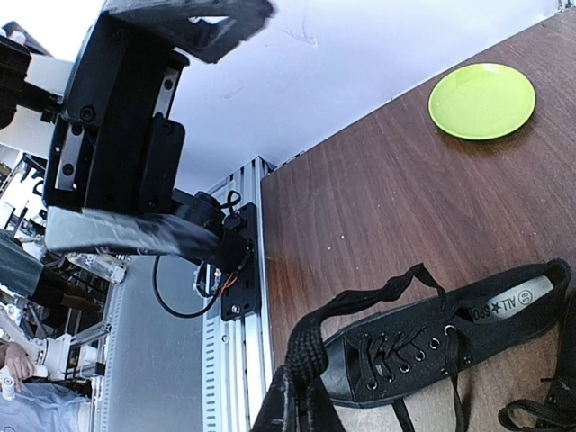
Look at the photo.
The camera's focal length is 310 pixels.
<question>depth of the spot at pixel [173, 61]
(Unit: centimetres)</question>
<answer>The spot at pixel [173, 61] appears at a camera distance of 14.1 centimetres.</answer>
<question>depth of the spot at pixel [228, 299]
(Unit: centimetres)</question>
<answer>The spot at pixel [228, 299] appears at a camera distance of 43.3 centimetres.</answer>
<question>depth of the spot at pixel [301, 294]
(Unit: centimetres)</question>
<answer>The spot at pixel [301, 294] appears at a camera distance of 37.4 centimetres.</answer>
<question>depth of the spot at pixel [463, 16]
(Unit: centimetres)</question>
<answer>The spot at pixel [463, 16] appears at a camera distance of 39.3 centimetres.</answer>
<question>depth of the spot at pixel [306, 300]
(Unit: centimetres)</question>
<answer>The spot at pixel [306, 300] appears at a camera distance of 36.5 centimetres.</answer>
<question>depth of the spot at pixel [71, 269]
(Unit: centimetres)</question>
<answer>The spot at pixel [71, 269] appears at a camera distance of 238.2 centimetres.</answer>
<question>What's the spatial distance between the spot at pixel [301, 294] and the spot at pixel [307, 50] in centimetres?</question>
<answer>The real-world distance between the spot at pixel [301, 294] and the spot at pixel [307, 50] is approximately 37.2 centimetres.</answer>
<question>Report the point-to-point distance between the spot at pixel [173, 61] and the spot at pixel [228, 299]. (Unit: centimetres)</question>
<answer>From the spot at pixel [173, 61] to the spot at pixel [228, 299] it is 36.0 centimetres.</answer>
